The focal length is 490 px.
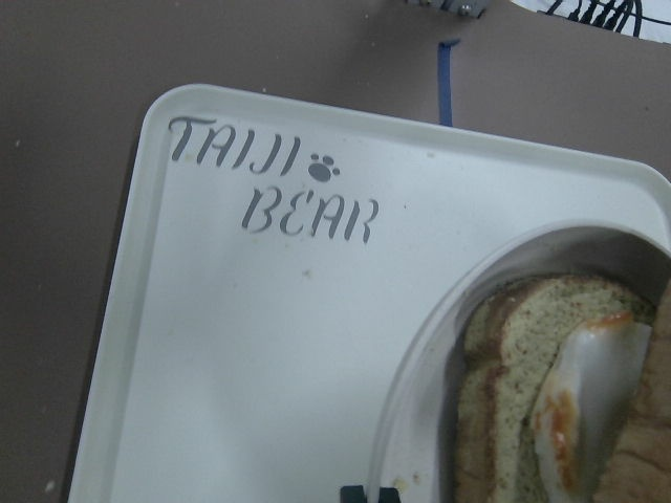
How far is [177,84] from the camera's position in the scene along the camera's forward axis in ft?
1.010

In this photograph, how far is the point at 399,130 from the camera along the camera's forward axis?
1.087 ft

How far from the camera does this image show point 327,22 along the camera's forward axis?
355 mm

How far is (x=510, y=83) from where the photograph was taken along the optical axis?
378 millimetres

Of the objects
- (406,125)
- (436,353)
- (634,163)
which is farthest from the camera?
(634,163)

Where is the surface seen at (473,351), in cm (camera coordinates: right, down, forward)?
(5.1, 3.6, 18.2)

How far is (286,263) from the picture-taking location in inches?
11.17

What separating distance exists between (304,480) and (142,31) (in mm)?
289

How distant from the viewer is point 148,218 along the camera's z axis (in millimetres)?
273

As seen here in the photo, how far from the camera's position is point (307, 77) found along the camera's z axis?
334 millimetres

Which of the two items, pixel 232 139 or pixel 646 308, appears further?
pixel 232 139

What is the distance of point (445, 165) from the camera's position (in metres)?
0.335

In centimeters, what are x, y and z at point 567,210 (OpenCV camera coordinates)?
(16.5, -3.2, 34.7)

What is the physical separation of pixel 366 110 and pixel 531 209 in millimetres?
133

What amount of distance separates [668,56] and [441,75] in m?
0.239

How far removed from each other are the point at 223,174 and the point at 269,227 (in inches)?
1.70

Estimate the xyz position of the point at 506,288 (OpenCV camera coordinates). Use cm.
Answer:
(6.6, 1.3, 18.8)

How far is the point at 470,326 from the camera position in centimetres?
18.7

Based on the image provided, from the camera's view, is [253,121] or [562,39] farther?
[562,39]

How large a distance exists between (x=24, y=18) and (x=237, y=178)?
166mm

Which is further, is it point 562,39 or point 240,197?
point 562,39

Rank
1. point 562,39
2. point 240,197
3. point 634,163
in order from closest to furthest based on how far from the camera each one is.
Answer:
point 240,197 → point 634,163 → point 562,39

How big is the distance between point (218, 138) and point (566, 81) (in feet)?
0.933
